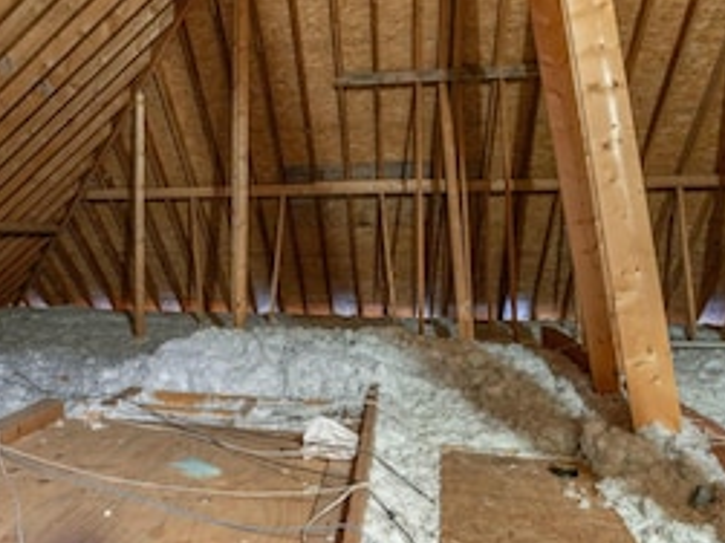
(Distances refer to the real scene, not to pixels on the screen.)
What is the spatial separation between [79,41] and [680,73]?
16.2 ft

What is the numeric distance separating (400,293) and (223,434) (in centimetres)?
546

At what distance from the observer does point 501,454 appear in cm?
350

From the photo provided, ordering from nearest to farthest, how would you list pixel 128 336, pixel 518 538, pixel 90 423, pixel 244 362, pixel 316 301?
pixel 518 538, pixel 90 423, pixel 244 362, pixel 128 336, pixel 316 301

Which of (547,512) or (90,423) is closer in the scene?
(547,512)

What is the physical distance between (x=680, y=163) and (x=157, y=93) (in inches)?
189

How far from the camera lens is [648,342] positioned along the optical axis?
3320mm

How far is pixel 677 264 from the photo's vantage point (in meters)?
8.64

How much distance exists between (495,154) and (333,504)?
5770 millimetres

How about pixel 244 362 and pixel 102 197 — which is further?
pixel 102 197

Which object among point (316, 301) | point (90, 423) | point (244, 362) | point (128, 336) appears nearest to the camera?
point (90, 423)

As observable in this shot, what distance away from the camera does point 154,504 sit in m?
2.56

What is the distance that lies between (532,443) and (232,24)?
4.54 meters

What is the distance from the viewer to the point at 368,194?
8161 mm

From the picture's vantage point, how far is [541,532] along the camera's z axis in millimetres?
2628

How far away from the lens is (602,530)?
2.69 m

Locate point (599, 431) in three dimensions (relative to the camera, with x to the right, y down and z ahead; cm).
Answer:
(86, 62, 345)

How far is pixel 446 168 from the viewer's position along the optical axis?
7209 millimetres

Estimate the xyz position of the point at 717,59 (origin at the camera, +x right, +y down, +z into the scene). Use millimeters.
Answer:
(2691, -1728, 7153)

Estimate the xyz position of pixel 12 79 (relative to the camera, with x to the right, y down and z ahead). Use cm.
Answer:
(-250, -138, 513)

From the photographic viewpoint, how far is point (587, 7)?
3215mm

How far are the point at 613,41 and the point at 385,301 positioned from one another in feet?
19.8

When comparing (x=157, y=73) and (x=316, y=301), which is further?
(x=316, y=301)
